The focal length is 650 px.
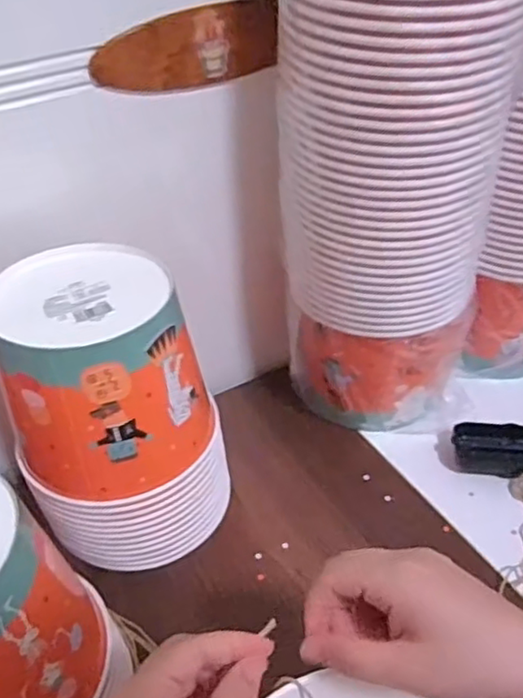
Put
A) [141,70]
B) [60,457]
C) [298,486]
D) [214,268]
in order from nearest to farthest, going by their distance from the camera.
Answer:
[60,457]
[141,70]
[298,486]
[214,268]

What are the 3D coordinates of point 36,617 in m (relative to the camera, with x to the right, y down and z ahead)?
(-0.120, 0.144, 0.334)

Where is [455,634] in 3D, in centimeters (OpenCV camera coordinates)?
(8.4, 12.4, 25.9)

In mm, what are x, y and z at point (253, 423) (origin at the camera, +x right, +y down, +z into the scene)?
(-7, 80, 661)

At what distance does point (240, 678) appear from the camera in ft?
0.894

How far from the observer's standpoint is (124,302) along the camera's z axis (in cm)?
47.4

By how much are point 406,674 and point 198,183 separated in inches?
21.55

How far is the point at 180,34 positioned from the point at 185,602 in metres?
0.431

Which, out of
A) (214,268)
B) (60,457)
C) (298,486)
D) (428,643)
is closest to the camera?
(428,643)

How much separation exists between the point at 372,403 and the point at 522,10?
1.037 feet

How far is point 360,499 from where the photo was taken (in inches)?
22.70

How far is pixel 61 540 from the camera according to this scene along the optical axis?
532mm

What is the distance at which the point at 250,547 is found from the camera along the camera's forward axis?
0.547 metres

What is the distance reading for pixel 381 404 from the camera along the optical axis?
0.612m

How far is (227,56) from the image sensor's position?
21.20 inches

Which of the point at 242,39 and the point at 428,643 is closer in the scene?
the point at 428,643

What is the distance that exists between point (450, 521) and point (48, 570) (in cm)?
35.0

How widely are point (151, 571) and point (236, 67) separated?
409 millimetres

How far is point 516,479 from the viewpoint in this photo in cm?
57.8

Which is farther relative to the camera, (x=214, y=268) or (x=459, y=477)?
(x=214, y=268)

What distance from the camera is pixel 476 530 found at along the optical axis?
1.784 feet

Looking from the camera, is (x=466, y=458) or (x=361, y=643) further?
(x=466, y=458)

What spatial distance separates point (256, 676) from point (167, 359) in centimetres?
23.9
